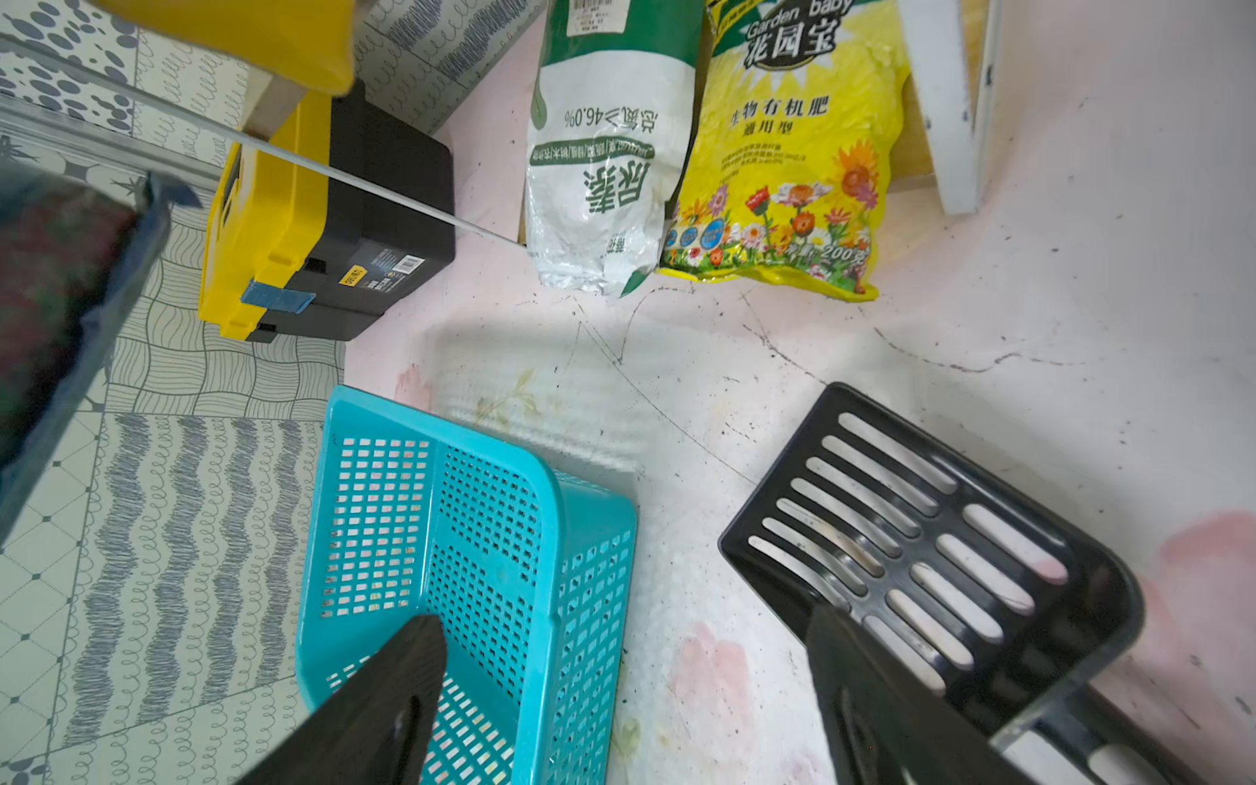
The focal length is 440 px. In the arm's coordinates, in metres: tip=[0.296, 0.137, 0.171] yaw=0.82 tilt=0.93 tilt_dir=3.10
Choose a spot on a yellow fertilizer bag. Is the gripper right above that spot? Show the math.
Yellow fertilizer bag: at (778, 216)
Spot straight below the gripper: (834, 551)
Gap right in the image ≈ 0.007 m (measured parallel to the ground, though from here the point appears left of the landing spot)
Gap up in the image ≈ 0.128 m
Image right, in the arm's axes = (cos(yaw), sin(yaw)) = (cos(0.82), sin(0.82)) = (0.682, 0.731)
Image up, in the arm's axes = (-sin(yaw), cos(yaw)) = (-0.731, 0.682)
Move = gap right * image right + gap up * image up = 0.007 * (0.682, 0.731) + 0.128 * (-0.731, 0.682) = (-0.089, 0.092) m
Target = tip + move = (0.296, 0.137) + (-0.089, 0.092) = (0.207, 0.229) m
Length of the move = sqrt((-0.089)^2 + 0.092^2) = 0.128 m
Lined up (within 0.02 m)? 0.128 >= 0.02, so no
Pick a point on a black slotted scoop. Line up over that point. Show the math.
Black slotted scoop: at (874, 527)
Spot straight below the gripper: (834, 551)
Gap right in the image ≈ 0.017 m
Gap up in the image ≈ 0.011 m
Image right, in the arm's axes = (cos(yaw), sin(yaw)) = (cos(0.82), sin(0.82)) = (0.682, 0.731)
Image up, in the arm's axes = (-sin(yaw), cos(yaw)) = (-0.731, 0.682)
Move = gap right * image right + gap up * image up = 0.017 * (0.682, 0.731) + 0.011 * (-0.731, 0.682) = (0.004, 0.020) m
Target = tip + move = (0.296, 0.137) + (0.004, 0.020) = (0.300, 0.157) m
Length of the move = sqrt(0.004^2 + 0.020^2) = 0.02040 m
Lined up already (within 0.02 m)? 0.02040 >= 0.02, so no
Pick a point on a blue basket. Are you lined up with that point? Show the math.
Blue basket: at (451, 530)
Spot straight below the gripper: (834, 551)
Gap right in the image ≈ -0.376 m
Gap up in the image ≈ -0.022 m (measured parallel to the ground, though from here the point appears above the landing spot)
Image right, in the arm's axes = (cos(yaw), sin(yaw)) = (cos(0.82), sin(0.82)) = (0.682, 0.731)
Image up, in the arm's axes = (-sin(yaw), cos(yaw)) = (-0.731, 0.682)
Move = gap right * image right + gap up * image up = -0.376 * (0.682, 0.731) + (-0.022) * (-0.731, 0.682) = (-0.240, -0.290) m
Target = tip + move = (0.296, 0.137) + (-0.240, -0.290) = (0.056, -0.153) m
Length of the move = sqrt((-0.240)^2 + (-0.290)^2) = 0.376 m
Lined up (within 0.02 m)? 0.376 >= 0.02, so no
